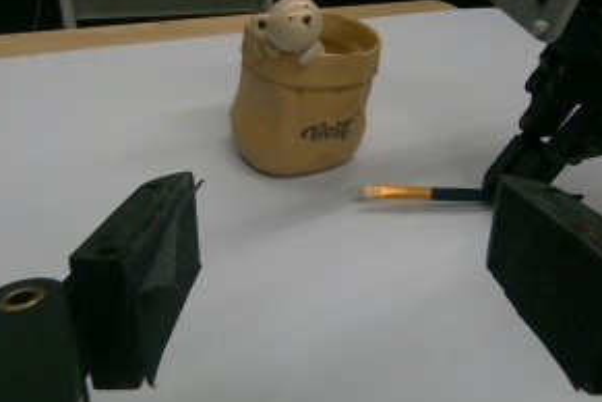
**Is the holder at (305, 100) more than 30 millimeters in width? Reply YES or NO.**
YES.

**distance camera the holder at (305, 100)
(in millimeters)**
239 millimeters.

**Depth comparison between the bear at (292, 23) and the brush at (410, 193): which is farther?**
The brush.

